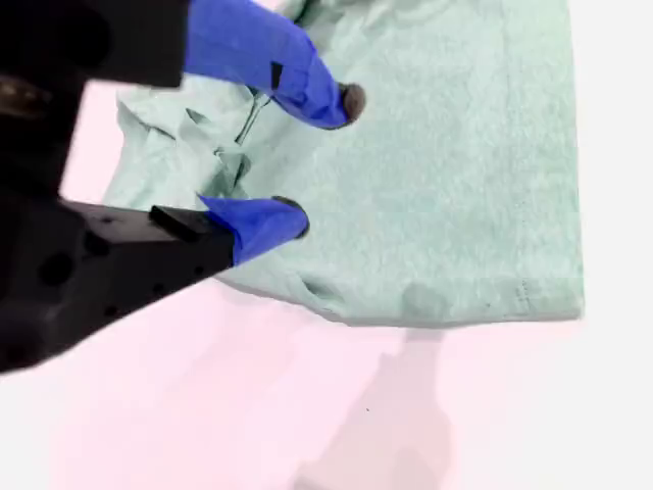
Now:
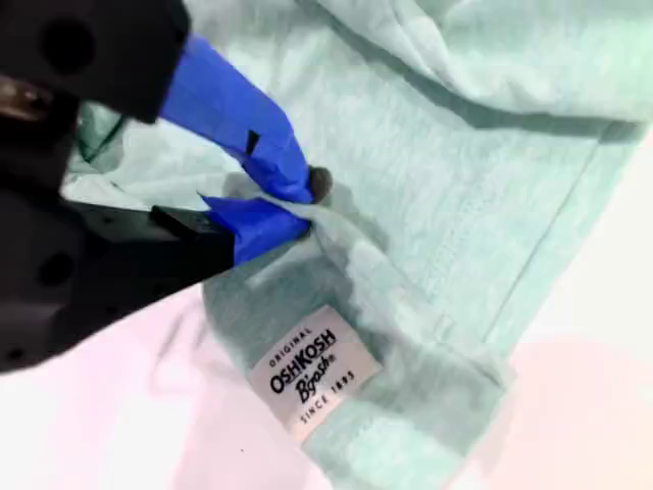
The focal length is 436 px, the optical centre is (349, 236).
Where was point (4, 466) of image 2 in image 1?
out of view
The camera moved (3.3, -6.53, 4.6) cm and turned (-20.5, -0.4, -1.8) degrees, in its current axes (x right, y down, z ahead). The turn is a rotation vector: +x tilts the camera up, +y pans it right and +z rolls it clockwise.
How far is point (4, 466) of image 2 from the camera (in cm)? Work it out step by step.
Match in image 1: out of view, so can't triangulate
Depth ≈ 24.2 cm
